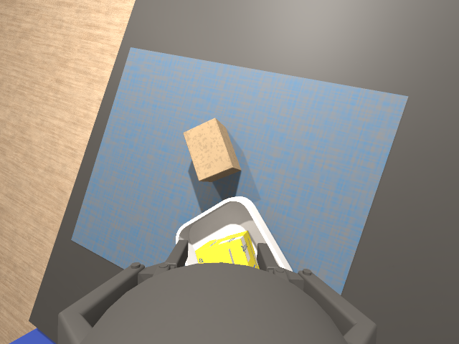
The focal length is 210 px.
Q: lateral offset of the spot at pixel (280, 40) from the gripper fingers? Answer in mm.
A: right by 89 millimetres
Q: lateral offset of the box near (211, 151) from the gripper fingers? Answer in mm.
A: left by 18 millimetres
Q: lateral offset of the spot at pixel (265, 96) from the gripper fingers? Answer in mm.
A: right by 64 millimetres
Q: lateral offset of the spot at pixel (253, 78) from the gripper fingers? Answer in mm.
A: right by 47 millimetres
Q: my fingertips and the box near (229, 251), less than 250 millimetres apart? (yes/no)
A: yes
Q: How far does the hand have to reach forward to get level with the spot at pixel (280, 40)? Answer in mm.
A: 191 millimetres
